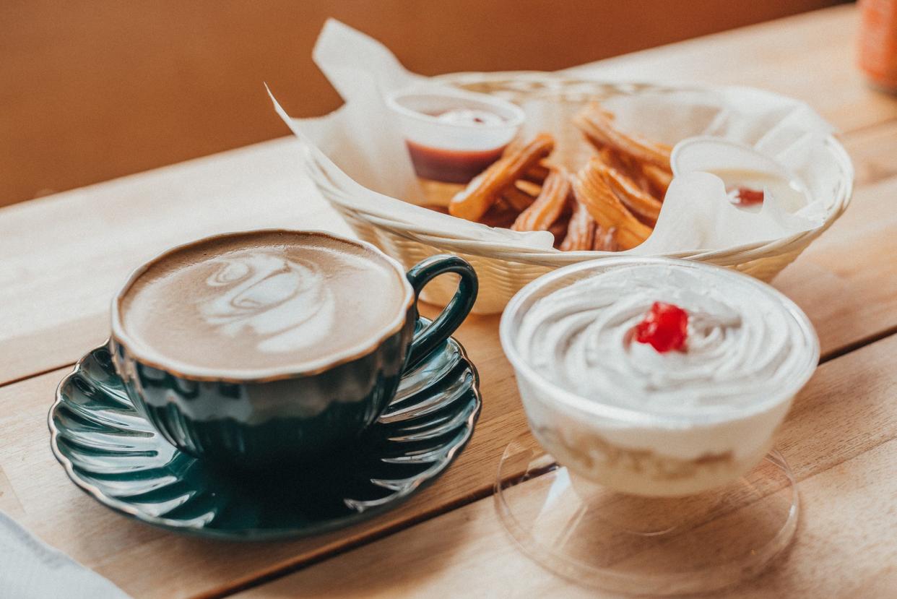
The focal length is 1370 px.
How far is the ceramic coffee cup at <284, 392> from where the picture was taken? Measure in mm. Just the number.
Answer: 437
Distance of the green scalloped saucer from the lens? Measure in mm. Just the number.
Answer: 465
How much distance lies between the tres leches dessert at <658, 370> and the point at <812, 70>, point to point? Measure in mm. Just the number.
Answer: 565
depth of the white parchment paper liner at <666, 118> relative to the clear plastic dessert cup at <653, 432>, how much more
Measure in mm. Just the number.
Answer: 325
Taking depth into account, what's the distance between the clear plastic dessert cup at <653, 432> and the green scalloped saucer at <267, 495>? Measure in mm. Just the number.
Answer: 135
